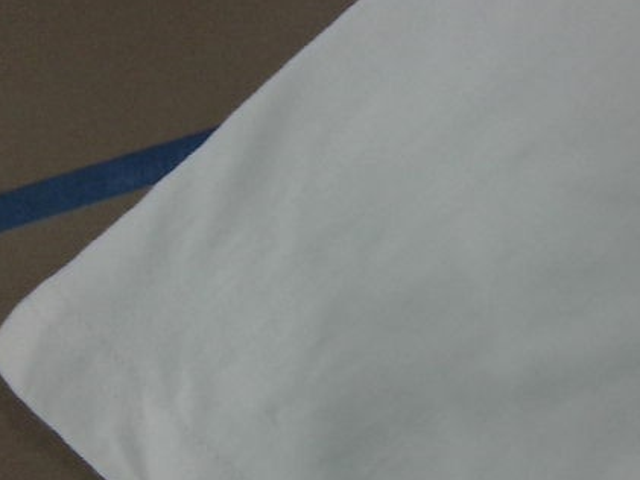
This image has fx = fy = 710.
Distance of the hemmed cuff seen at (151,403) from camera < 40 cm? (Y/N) Y
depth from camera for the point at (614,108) 17.6 cm
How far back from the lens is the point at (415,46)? 18.4 cm
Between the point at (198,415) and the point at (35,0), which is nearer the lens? The point at (198,415)
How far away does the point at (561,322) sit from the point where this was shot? 16.6 cm
